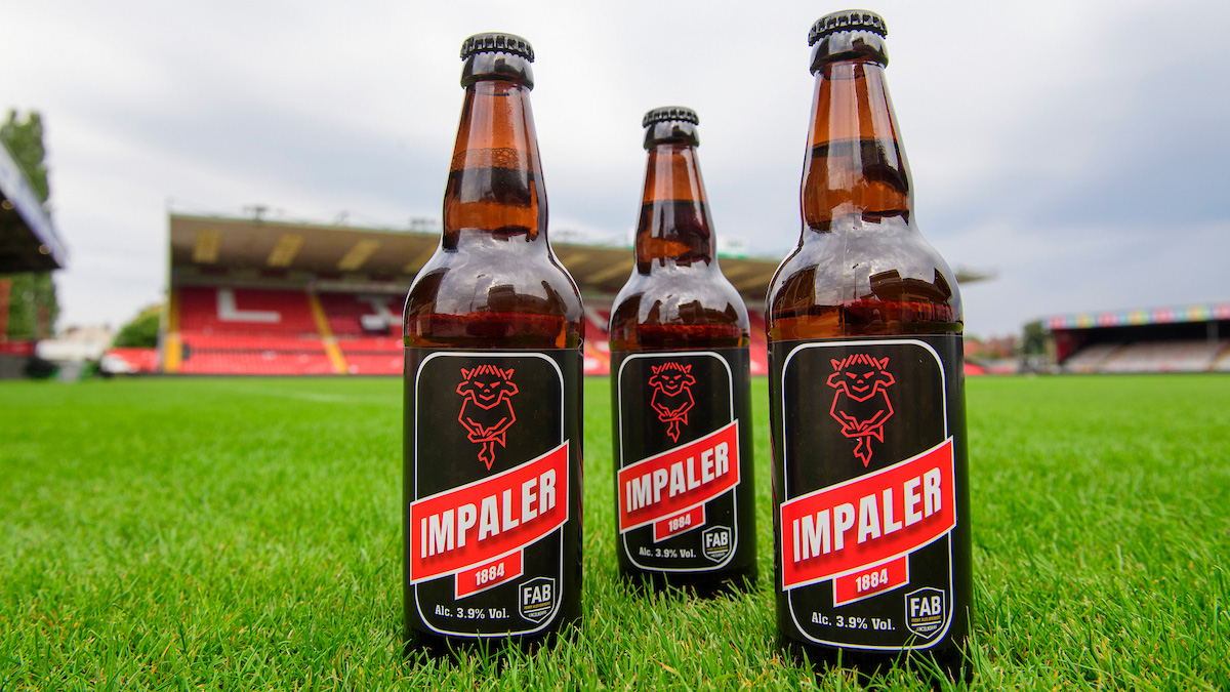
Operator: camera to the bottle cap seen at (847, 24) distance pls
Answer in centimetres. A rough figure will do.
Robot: 32
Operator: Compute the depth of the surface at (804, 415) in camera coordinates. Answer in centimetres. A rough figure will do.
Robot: 32
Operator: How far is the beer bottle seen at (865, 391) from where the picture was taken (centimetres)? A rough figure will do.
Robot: 31
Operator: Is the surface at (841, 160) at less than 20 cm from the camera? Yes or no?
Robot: no
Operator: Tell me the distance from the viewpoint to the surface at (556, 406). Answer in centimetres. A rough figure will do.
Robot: 32
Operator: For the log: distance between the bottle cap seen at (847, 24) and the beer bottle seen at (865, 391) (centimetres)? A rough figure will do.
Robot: 14
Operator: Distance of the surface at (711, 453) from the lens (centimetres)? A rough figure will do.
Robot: 35
